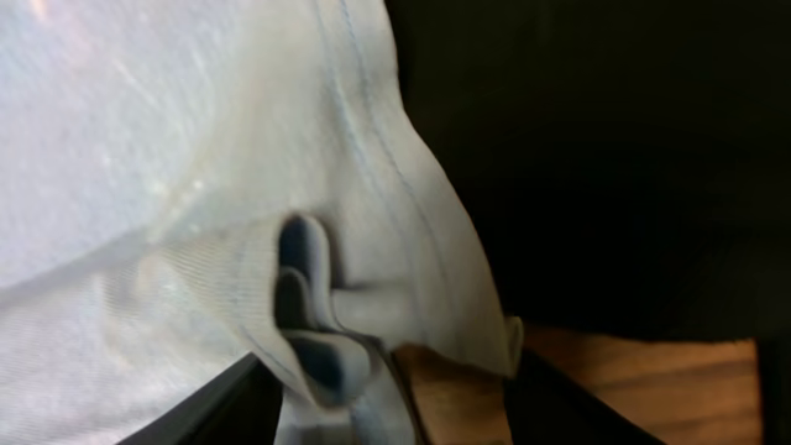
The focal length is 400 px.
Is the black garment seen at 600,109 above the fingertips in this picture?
yes
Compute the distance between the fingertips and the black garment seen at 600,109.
0.077 metres
